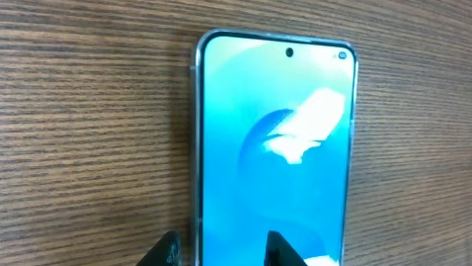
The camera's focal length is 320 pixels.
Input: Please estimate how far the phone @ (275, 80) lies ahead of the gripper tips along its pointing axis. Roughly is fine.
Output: Along the tool axis, the phone @ (275, 80) sits beyond the tool tip by 0.04 meters.
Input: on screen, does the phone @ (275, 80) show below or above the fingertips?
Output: In the photo, the phone @ (275, 80) is above the fingertips.
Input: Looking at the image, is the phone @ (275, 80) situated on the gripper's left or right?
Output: To grasp the phone @ (275, 80), the jaws have to slide right.
